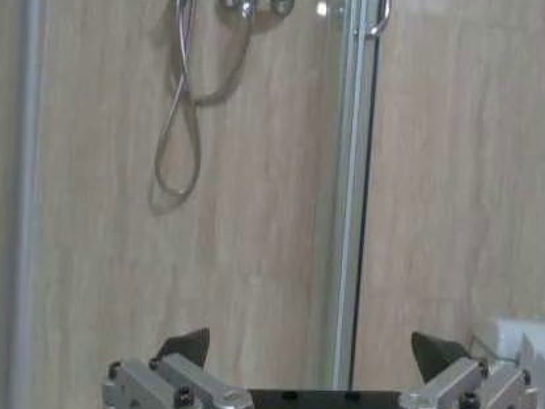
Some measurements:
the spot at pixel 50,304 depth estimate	1.170 m
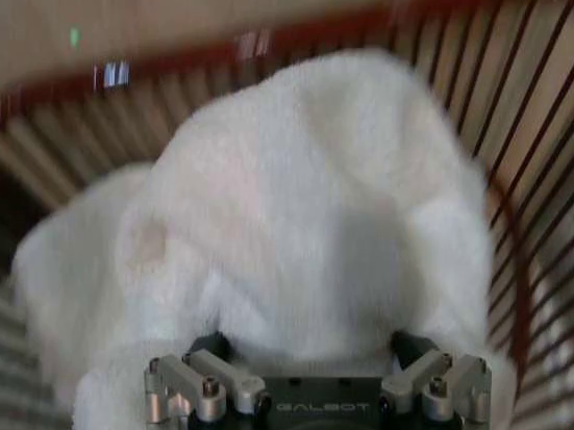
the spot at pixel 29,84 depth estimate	0.238 m
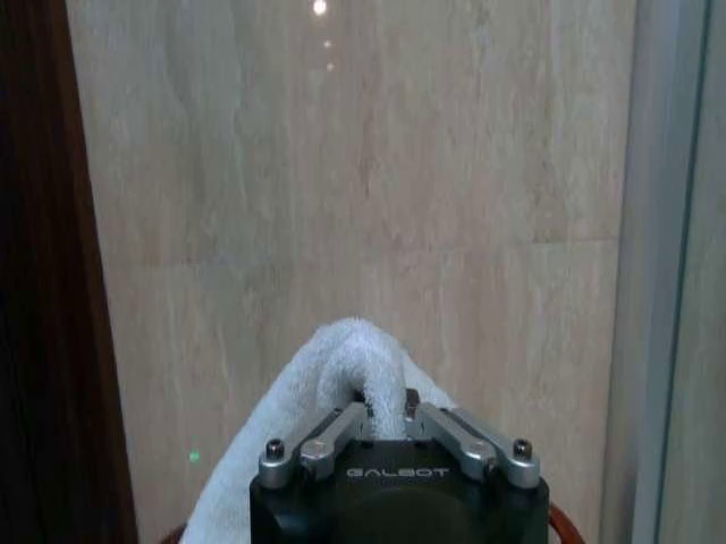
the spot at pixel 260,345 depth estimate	0.397 m
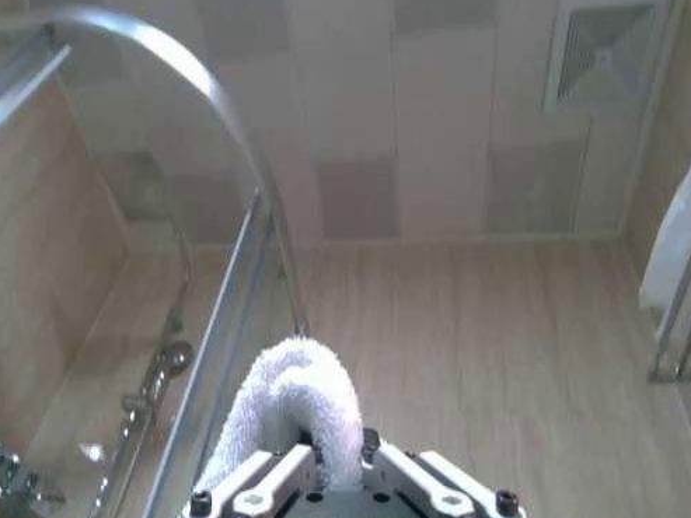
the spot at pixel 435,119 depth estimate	1.512 m
